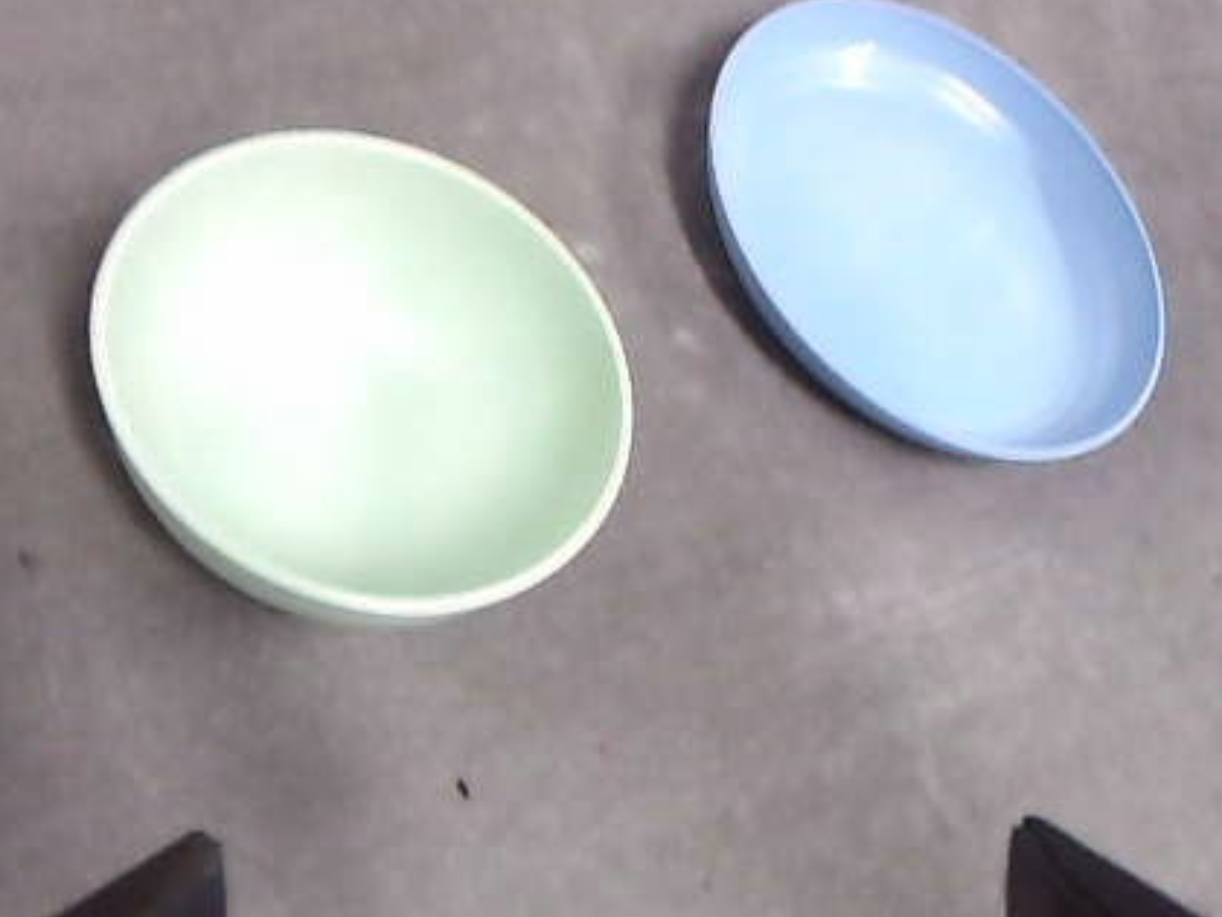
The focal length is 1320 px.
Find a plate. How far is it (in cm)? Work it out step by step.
Pixel: (938, 228)
Edges: (736, 40), (1125, 429)
Size in pixels = sqrt((1125 - 736)^2 + (429 - 40)^2) = 550 px
Actual size: about 20.2 cm
Depth = focal length * actual size / size in pixels = 1320 * 20.2 / 550 = 48.5 cm
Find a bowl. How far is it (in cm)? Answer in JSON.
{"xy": [359, 376], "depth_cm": 38.1}
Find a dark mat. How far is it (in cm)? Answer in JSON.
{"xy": [627, 804], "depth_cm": 37.2}
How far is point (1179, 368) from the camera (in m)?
0.558
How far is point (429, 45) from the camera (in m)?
0.457
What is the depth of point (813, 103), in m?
0.517
